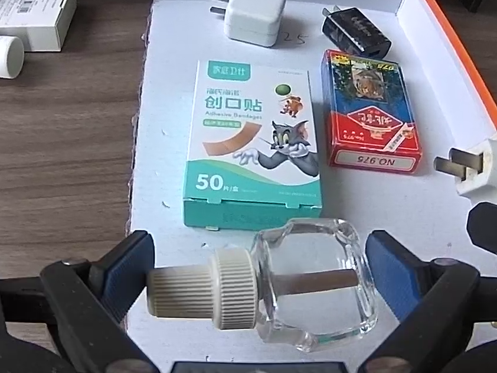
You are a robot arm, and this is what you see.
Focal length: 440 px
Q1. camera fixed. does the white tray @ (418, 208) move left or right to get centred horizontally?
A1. left

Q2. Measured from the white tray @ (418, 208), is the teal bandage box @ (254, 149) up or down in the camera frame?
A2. up

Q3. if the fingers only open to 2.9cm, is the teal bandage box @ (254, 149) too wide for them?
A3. Yep

